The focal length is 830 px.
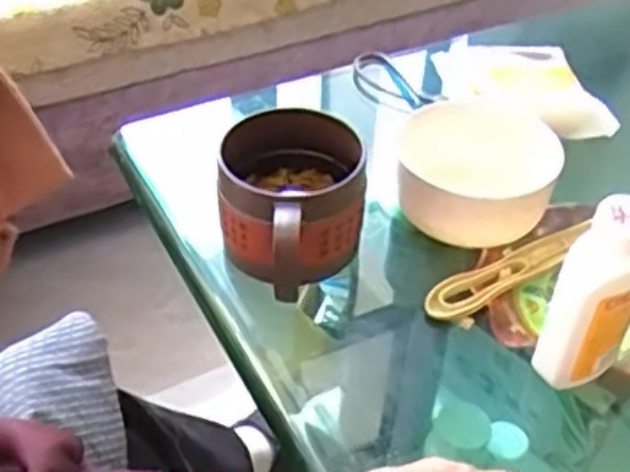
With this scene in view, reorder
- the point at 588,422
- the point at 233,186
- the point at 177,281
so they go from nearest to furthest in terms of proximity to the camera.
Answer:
1. the point at 233,186
2. the point at 588,422
3. the point at 177,281

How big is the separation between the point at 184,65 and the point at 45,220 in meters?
0.30

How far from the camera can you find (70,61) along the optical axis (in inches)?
38.66

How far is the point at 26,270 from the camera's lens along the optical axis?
3.881 ft

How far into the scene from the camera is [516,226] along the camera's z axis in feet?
1.85

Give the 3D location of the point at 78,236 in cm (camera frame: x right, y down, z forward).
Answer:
(-34.7, 0.1, 121.4)

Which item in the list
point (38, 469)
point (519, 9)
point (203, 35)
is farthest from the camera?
point (519, 9)

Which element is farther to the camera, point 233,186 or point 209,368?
point 209,368

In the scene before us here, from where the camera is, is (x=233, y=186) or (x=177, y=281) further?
(x=177, y=281)

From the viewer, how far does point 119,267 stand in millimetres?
1187

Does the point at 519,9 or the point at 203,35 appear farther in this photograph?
the point at 519,9

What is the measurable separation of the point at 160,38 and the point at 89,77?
0.10 metres

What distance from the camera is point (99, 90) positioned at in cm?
103.5

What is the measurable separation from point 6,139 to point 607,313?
587 mm

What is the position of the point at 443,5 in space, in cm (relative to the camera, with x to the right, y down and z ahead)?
(18.7, -33.6, 121.7)

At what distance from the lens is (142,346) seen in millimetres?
1085

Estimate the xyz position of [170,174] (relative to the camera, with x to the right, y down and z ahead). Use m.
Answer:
(-0.126, -0.053, 0.719)

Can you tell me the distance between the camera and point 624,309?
1.487 feet

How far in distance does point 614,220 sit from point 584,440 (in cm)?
38.3

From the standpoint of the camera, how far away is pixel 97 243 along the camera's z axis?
3.972 ft

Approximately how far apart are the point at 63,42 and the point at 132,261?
0.35 meters

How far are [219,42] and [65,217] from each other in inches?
13.06

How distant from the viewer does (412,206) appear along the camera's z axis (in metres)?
0.56
